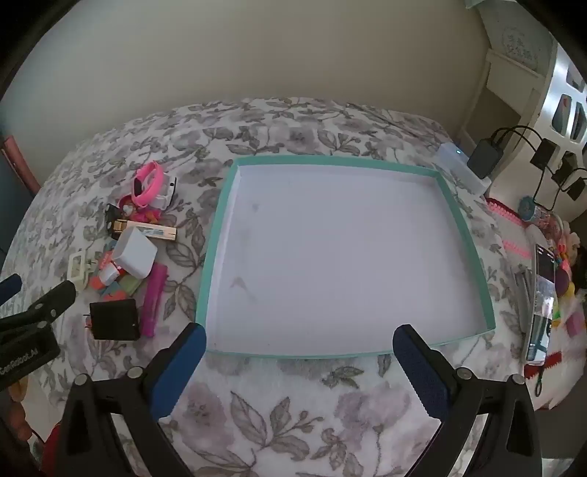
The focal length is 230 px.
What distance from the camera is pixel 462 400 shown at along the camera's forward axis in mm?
45

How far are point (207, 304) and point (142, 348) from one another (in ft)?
0.319

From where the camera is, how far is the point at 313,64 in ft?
1.237

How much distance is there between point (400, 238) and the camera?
0.244 m

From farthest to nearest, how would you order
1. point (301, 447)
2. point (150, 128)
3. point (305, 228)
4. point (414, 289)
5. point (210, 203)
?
point (150, 128) > point (210, 203) > point (305, 228) > point (414, 289) > point (301, 447)

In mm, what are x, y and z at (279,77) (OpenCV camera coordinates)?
(-42, -430, 408)

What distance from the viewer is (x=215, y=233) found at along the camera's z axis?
0.715ft

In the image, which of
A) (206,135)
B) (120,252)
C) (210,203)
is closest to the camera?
(120,252)

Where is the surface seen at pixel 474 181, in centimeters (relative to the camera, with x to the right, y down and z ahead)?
(30.7, -13.4, 28.7)

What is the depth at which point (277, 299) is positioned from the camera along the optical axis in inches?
8.28

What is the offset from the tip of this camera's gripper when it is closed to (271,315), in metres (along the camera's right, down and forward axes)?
(-0.025, 0.016, 0.074)

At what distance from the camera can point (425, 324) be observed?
7.71 inches

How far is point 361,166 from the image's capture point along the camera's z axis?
0.910 ft

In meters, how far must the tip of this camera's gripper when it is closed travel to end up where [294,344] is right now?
0.074

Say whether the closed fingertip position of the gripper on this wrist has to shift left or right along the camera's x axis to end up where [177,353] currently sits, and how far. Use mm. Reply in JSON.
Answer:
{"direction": "left", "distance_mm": 49}

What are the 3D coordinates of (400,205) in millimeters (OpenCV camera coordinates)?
(135, -69, 268)

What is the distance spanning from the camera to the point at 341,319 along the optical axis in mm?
201

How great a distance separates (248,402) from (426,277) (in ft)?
0.722

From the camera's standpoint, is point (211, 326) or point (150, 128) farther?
point (150, 128)

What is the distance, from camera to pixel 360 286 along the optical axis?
0.217 meters

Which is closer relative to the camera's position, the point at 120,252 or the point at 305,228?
the point at 120,252

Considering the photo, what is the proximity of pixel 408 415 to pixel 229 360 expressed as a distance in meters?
0.176

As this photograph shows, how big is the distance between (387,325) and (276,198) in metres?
0.191

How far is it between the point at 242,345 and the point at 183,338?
11.5 centimetres

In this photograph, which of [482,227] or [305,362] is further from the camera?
[482,227]

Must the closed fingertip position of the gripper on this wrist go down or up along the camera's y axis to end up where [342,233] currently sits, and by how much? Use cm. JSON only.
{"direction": "up", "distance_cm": 6.5}

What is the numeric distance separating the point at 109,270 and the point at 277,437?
24.7 centimetres
